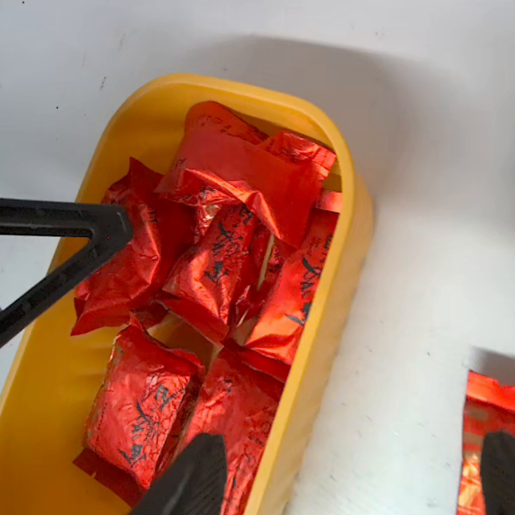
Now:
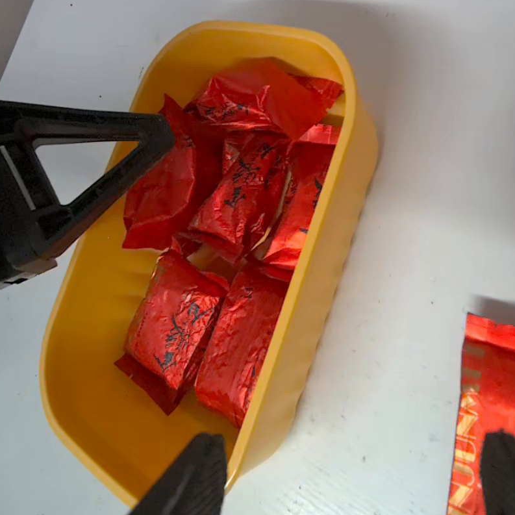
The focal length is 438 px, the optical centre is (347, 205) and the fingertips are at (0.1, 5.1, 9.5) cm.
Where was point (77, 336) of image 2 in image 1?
[28, 430]
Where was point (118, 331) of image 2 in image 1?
[76, 421]
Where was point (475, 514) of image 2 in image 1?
out of view
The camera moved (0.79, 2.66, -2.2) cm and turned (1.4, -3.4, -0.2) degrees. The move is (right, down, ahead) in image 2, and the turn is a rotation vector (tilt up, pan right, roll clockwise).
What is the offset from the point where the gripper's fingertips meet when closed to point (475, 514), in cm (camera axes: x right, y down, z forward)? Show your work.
In image 1: out of view, so can't triangulate
Depth ≈ 20.3 cm
Right of the camera ≈ 5.9 cm
Down from the camera ≈ 13.4 cm
Offset = (right, down, depth) − fingertips = (5.9, 13.4, 20.3) − (0.1, 5.1, 9.5) = (5.8, 8.3, 10.8) cm
Would the fingertips close on that exact spot? no
